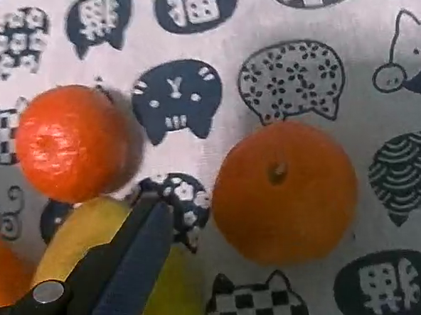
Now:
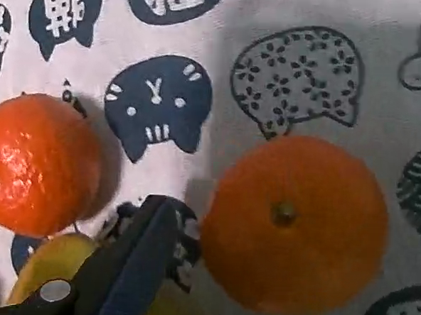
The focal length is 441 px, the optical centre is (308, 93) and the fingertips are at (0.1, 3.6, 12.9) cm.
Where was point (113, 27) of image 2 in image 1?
[141, 34]
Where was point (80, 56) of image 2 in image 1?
[112, 57]
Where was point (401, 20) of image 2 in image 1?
[376, 36]
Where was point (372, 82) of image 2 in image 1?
[351, 85]
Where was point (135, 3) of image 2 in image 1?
[160, 15]
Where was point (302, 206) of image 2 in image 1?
[291, 181]
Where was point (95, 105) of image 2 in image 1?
[123, 98]
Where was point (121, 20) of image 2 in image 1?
[147, 29]
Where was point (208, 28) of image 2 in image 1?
[221, 38]
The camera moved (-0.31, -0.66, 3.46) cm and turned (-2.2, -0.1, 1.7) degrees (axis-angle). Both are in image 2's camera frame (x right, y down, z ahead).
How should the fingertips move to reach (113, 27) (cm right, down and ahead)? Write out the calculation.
Same point in image 1: (141, 34)
Lens distortion: too large to triangulate
Depth by eye ≈ 14.8 cm
Right of the camera ≈ -7.1 cm
Down from the camera ≈ -2.4 cm
Offset = (right, down, depth) - fingertips = (-7.1, -2.4, 14.8) - (0.1, 3.6, 12.9) = (-7.2, -6.0, 1.9) cm
Between the fingers? no
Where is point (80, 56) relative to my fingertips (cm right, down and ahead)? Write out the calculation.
Same point in image 1: (112, 57)
Lens distortion: too large to triangulate
Depth by eye ≈ 14.9 cm
Right of the camera ≈ -8.5 cm
Down from the camera ≈ -1.4 cm
Offset = (right, down, depth) - fingertips = (-8.5, -1.4, 14.9) - (0.1, 3.6, 12.9) = (-8.6, -5.0, 2.0) cm
Between the fingers? no
